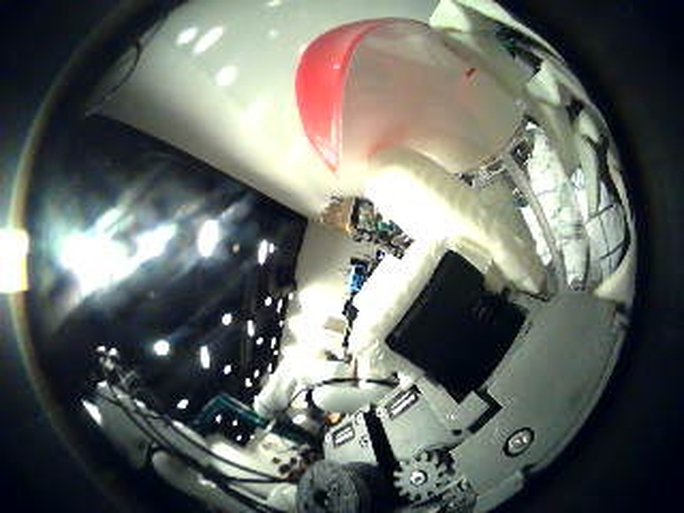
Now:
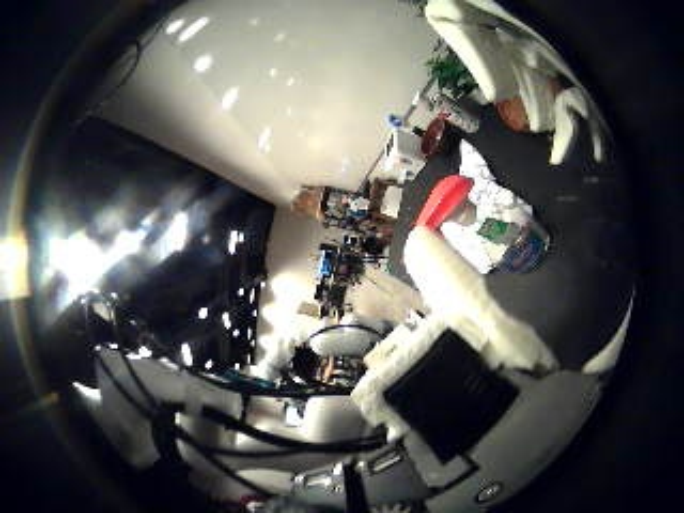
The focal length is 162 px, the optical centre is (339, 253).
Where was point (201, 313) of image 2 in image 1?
[225, 319]
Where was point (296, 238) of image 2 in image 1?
[326, 251]
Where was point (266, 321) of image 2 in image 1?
[291, 332]
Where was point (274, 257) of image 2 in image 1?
[305, 271]
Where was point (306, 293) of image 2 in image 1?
[334, 308]
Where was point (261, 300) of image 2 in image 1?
[288, 311]
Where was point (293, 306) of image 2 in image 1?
[320, 320]
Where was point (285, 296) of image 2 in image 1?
[312, 308]
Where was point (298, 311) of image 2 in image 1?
[324, 325]
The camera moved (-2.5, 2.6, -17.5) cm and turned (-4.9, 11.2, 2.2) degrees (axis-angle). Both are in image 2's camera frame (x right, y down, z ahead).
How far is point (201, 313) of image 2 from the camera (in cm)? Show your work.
In image 1: (225, 319)
Lens distortion: too large to triangulate
Depth ~ 306.2 cm
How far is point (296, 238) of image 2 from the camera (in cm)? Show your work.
In image 1: (326, 251)
Lens distortion: small
Without the rotation = (326, 251) rotated by (4.9, -11.2, -2.2) degrees = (293, 238)
Disparity in x = 293 - 296 = -3 px, too small to triangulate
Depth ~ 614.6 cm
